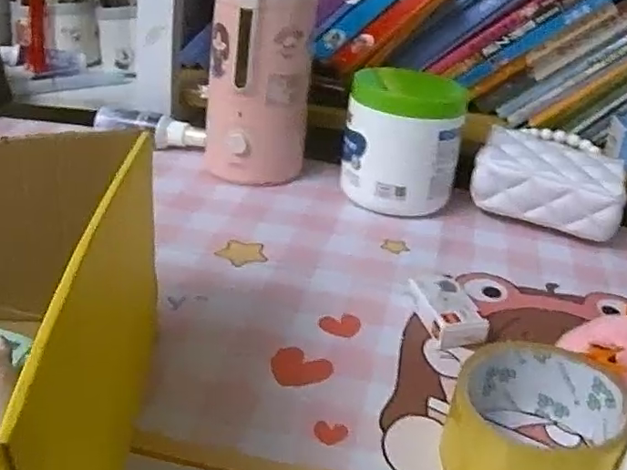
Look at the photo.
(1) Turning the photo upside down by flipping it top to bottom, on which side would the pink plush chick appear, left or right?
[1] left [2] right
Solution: [2] right
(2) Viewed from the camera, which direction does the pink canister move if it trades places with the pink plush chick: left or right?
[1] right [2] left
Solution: [1] right
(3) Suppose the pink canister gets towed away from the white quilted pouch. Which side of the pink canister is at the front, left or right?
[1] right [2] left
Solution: [2] left
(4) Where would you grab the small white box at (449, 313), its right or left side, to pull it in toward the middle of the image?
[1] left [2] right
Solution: [1] left
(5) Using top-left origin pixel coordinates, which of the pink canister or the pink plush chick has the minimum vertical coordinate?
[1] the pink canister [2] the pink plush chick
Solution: [1] the pink canister
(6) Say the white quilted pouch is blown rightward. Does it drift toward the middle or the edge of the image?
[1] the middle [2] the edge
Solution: [2] the edge
